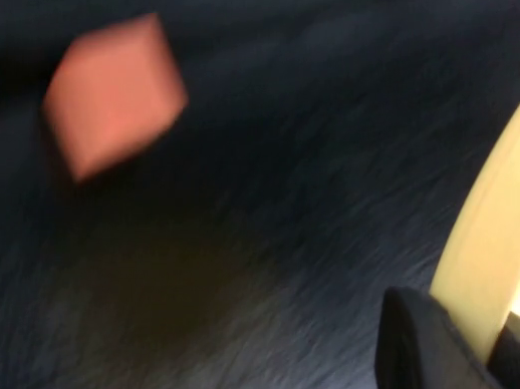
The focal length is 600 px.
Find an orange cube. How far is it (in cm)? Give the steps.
Pixel: (115, 94)
Edges: (87, 34), (136, 154)
Size in pixels = sqrt((136 - 87)^2 + (154 - 34)^2) = 130 px
Physical size ≈ 6.3 cm
Distance = focal length * physical size / size in pixels = 600 * 6.3 / 130 = 29.1 cm
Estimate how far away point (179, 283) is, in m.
0.294
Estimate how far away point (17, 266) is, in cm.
26.9
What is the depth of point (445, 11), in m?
0.423
